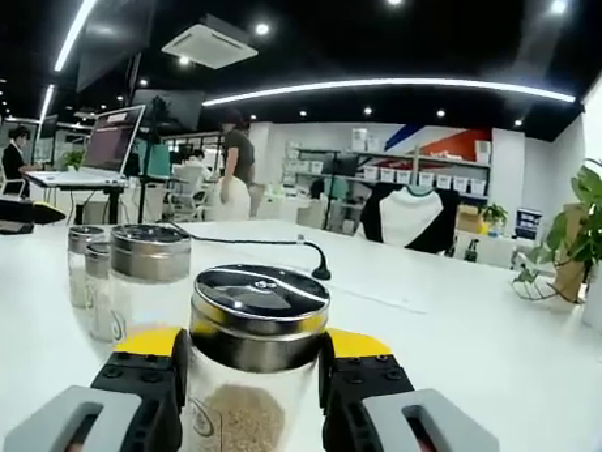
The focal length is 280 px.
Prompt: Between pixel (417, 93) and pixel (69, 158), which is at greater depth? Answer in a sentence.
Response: That's pixel (417, 93).

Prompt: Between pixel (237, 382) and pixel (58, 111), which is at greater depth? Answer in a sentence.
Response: That's pixel (58, 111).

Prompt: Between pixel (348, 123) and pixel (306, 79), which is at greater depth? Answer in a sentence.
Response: That's pixel (348, 123).

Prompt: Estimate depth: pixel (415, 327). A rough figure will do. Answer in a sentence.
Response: I'd estimate 1 foot.

